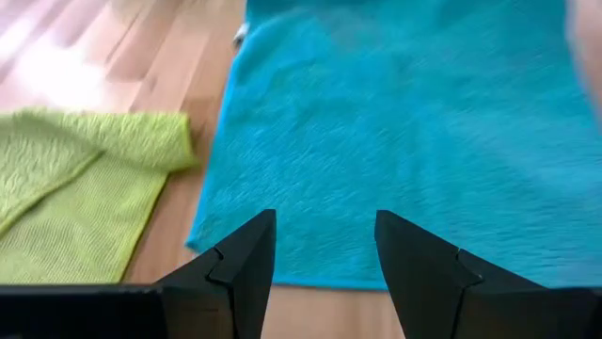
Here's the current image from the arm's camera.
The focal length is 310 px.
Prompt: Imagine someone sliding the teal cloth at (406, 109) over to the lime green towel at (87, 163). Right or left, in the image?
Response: left

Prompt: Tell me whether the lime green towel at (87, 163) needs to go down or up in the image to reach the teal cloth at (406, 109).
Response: up

